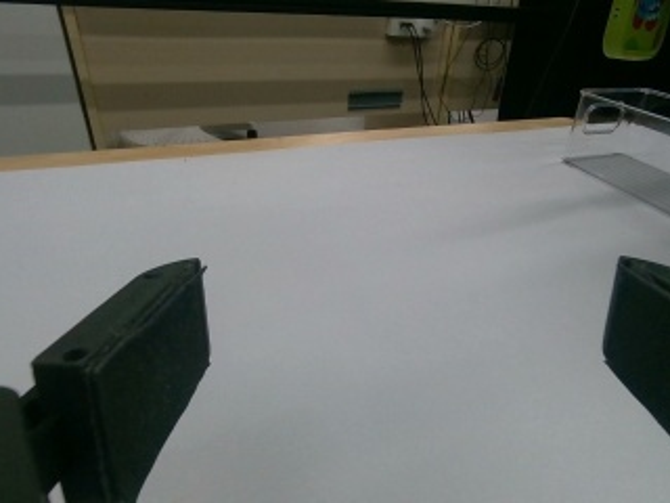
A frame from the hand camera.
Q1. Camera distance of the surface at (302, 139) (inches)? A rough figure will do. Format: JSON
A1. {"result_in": 22}

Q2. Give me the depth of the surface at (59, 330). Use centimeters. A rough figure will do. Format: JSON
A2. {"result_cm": 23}

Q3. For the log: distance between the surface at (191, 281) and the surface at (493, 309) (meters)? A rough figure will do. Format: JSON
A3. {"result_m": 0.21}

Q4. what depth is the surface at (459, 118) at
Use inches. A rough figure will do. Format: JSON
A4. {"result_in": 70}

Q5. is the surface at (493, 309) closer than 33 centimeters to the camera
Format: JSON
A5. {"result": true}

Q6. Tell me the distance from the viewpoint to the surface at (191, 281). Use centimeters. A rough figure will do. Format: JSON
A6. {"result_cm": 9}

